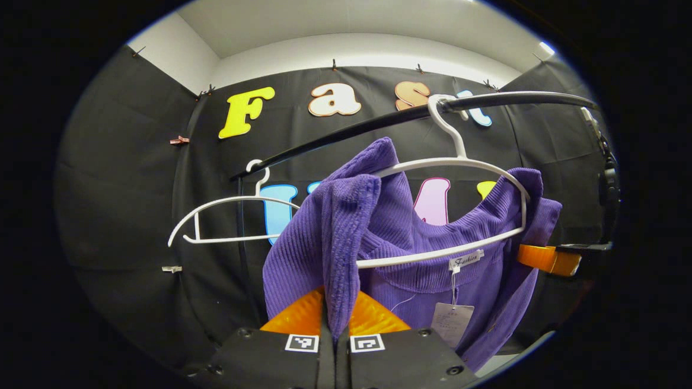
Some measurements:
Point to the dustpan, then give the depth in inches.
I can't spot any dustpan.
